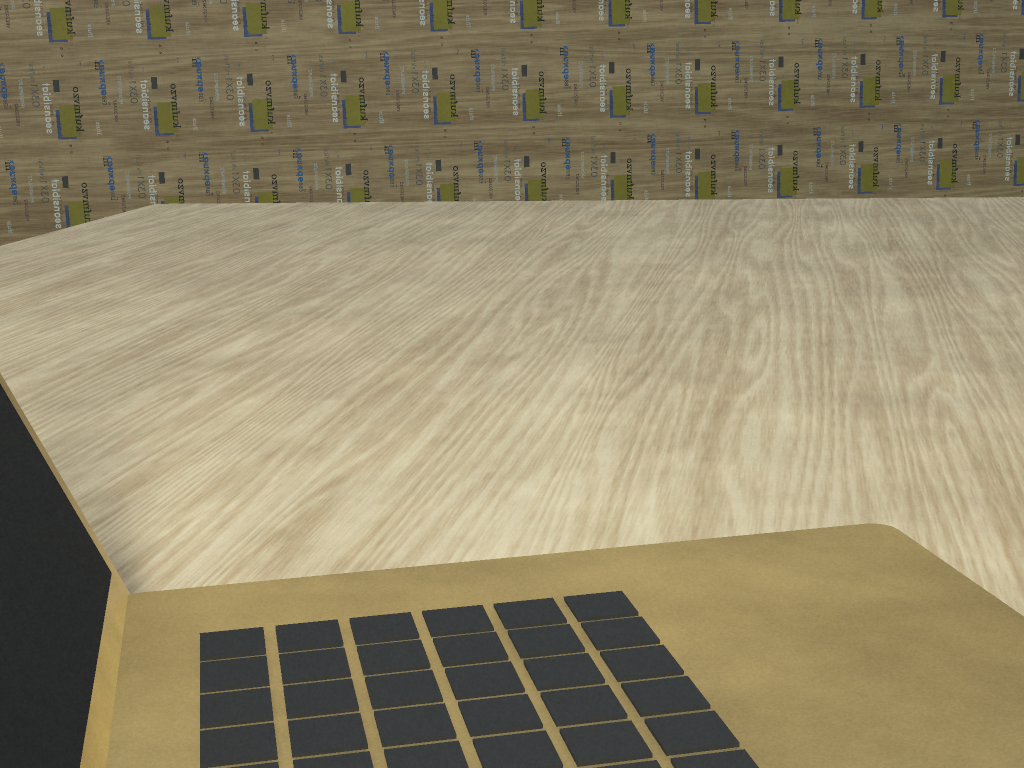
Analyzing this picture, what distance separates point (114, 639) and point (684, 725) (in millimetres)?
146

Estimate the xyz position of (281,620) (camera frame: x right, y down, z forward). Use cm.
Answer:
(-6.0, 6.2, 39.2)

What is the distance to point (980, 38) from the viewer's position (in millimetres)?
3342

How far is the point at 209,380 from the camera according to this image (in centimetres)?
73.1

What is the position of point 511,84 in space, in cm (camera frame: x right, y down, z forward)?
(-0.1, -62.8, 315.9)

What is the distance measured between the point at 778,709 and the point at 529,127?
291.9cm

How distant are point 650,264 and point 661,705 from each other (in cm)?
74.0

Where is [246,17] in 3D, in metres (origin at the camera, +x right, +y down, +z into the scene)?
(-0.533, -0.736, 3.026)

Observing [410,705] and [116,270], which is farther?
[116,270]

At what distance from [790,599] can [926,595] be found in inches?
1.41

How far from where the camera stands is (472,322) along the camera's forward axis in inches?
33.84

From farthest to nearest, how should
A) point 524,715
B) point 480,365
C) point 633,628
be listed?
point 480,365 > point 633,628 > point 524,715

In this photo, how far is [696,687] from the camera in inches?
13.50

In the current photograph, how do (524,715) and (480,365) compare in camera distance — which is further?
(480,365)

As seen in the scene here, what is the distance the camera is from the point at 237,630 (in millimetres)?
384

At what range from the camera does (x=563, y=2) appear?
314.4 centimetres

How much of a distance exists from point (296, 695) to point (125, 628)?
0.068m

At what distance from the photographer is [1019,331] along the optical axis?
2.595 ft

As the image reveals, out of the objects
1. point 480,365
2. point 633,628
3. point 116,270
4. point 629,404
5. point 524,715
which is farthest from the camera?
point 116,270

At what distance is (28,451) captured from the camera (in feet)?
1.255

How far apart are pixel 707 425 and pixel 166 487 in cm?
21.9

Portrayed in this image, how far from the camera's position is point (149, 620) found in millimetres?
395
